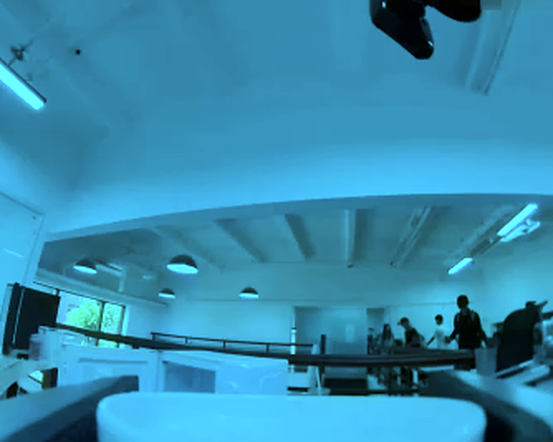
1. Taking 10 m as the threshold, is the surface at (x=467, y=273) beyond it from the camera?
No.
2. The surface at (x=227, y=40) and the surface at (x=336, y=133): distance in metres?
1.55
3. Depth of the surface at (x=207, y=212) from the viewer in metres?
2.23
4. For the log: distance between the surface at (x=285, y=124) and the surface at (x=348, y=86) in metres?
0.82
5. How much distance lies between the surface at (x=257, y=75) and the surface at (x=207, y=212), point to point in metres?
1.77
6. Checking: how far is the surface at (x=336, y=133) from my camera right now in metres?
2.21
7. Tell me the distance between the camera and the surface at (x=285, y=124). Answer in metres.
2.42
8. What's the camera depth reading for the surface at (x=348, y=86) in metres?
2.47
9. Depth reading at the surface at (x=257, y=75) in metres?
2.78
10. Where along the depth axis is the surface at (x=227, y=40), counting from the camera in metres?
2.39
